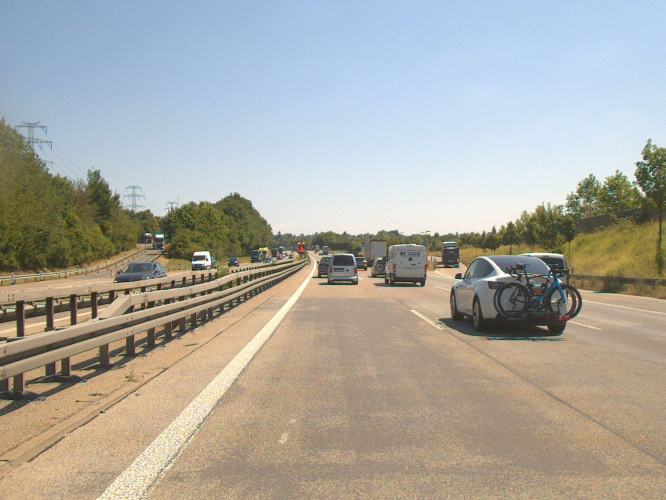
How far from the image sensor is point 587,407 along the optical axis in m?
7.28

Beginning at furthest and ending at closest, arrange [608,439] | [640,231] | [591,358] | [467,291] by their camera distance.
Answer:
[640,231] → [467,291] → [591,358] → [608,439]

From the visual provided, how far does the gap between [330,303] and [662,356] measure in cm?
1373

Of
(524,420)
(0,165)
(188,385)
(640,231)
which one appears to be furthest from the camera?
(0,165)

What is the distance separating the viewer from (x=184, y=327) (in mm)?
15246

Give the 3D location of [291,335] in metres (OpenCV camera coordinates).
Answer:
(-0.83, 1.61, 14.33)

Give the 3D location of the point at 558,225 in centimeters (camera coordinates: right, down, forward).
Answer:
(1910, -199, 6057)

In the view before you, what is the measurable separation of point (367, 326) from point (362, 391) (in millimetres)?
7860

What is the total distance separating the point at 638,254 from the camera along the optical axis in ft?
148

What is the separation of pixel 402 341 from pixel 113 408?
685 centimetres

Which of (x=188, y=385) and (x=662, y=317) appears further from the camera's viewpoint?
(x=662, y=317)

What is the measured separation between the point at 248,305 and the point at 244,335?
901 cm

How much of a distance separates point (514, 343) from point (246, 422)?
24.6 ft

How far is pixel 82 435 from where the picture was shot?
20.3 ft

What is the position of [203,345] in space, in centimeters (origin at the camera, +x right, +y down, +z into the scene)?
(-230, 161, 1286)

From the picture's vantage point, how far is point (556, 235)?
213 feet

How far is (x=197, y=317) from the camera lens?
1663 cm

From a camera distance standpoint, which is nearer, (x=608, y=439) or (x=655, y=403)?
(x=608, y=439)

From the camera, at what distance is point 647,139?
38.3 m

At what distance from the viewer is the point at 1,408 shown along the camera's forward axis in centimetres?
693

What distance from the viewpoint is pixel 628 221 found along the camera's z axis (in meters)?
58.3

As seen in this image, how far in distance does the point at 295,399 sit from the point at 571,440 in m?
2.94

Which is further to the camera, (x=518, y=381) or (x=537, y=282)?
(x=537, y=282)
